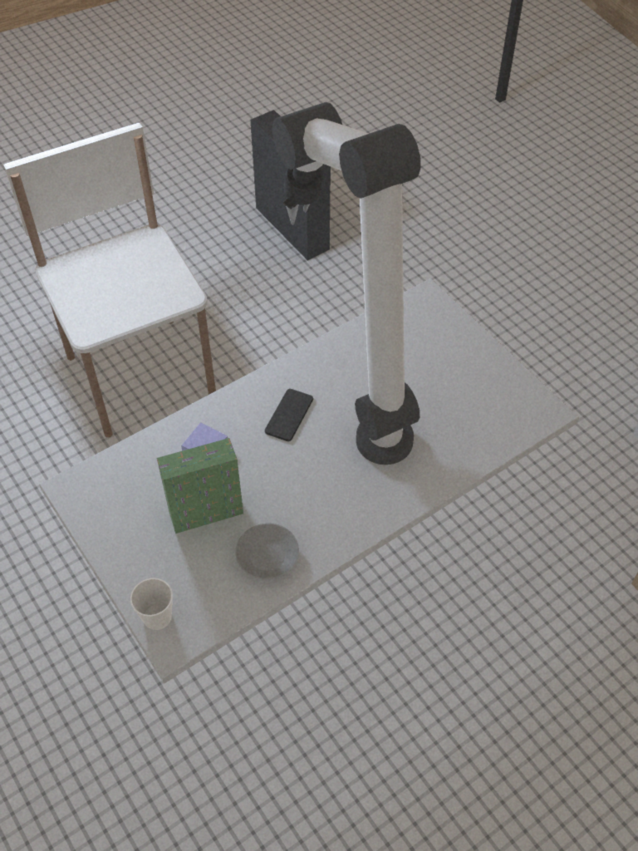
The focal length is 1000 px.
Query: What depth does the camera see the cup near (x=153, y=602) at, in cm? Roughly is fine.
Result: 216 cm.
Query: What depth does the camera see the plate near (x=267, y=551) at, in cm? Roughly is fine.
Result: 225 cm.
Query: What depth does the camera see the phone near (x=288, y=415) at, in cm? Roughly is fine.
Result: 247 cm.
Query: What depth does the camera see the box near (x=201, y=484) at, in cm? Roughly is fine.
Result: 216 cm.
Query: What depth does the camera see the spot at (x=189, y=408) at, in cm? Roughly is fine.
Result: 249 cm.
